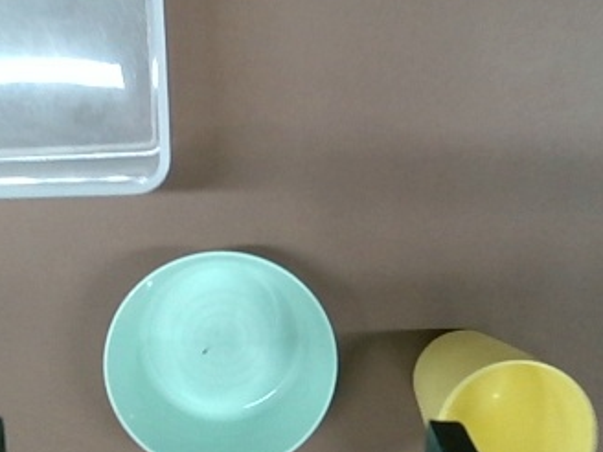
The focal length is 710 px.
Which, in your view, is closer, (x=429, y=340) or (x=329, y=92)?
(x=329, y=92)

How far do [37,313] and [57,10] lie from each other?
0.548 ft

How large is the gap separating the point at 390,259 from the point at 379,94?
0.09 meters

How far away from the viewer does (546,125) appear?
15.97 inches

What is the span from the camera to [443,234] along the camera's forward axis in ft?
1.34

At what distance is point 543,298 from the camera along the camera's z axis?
1.382ft

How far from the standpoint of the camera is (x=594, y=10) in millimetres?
398

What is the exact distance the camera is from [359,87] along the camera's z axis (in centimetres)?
39.2

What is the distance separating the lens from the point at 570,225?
416mm

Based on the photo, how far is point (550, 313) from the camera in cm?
42.3

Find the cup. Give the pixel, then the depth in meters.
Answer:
[510, 418], 0.404 meters

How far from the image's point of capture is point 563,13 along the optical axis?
39.7cm

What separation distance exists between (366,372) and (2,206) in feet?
0.74

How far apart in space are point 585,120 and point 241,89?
19.4 centimetres

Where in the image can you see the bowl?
[219,361]

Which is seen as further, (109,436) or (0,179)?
(109,436)

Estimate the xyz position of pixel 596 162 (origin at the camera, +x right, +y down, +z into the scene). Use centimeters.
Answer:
(16.7, -3.6, 41.2)

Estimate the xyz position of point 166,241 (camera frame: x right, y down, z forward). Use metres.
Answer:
(-0.076, 0.008, 0.394)
